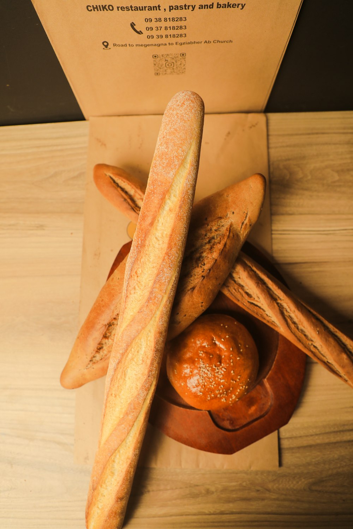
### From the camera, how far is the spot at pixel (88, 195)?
Roughly 585mm from the viewpoint.

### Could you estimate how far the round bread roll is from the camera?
It's about 480mm away.

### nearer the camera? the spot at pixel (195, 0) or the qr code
I'd say the spot at pixel (195, 0).

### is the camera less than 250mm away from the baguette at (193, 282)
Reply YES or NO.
NO

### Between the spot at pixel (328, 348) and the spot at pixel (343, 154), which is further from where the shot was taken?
The spot at pixel (343, 154) is deeper.

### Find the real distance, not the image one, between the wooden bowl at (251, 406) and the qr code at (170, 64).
approx 442mm

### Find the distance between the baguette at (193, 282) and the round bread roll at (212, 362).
Around 99mm.

